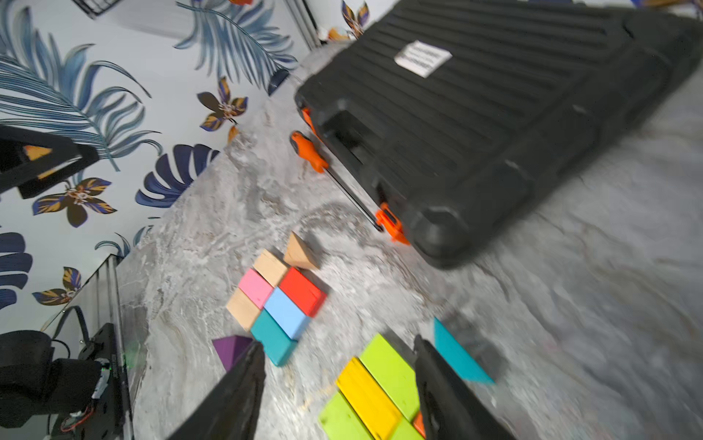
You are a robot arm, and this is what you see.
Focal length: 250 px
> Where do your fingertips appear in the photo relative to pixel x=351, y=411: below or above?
above
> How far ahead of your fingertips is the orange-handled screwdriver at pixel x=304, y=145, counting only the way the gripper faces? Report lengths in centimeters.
35.6 cm
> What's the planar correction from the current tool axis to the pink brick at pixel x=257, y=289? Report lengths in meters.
left by 0.113 m and down by 0.142 m
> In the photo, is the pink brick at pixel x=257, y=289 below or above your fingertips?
above
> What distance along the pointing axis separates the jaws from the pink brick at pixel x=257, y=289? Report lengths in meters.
0.189 m
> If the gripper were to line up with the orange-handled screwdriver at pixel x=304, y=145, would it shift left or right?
left
